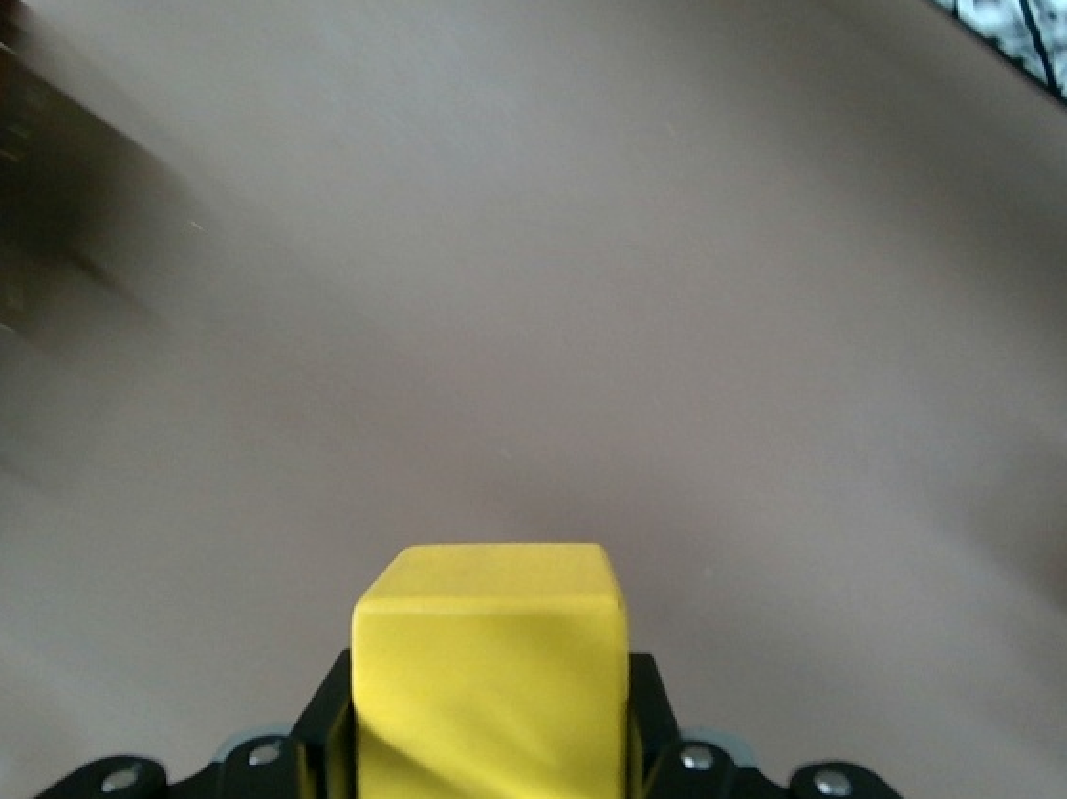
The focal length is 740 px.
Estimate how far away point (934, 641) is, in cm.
54.7
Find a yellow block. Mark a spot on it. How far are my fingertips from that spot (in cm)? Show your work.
Where the fingertips would meet: at (502, 692), depth ≈ 16.4 cm
Yellow block: at (490, 648), depth ≈ 13.1 cm
Ahead = object depth - fingertip depth = 13.1 - 16.4 = -3.3 cm
Right of the fingertips ≈ 0.0 cm
Down from the fingertips ≈ -2.0 cm
Distance = sqrt(ahead^2 + right^2 + down^2) = sqrt((-3.3)^2 + 0.0^2 + (-2.0)^2) = 3.9 cm
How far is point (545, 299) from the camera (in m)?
0.525
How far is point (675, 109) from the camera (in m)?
0.502
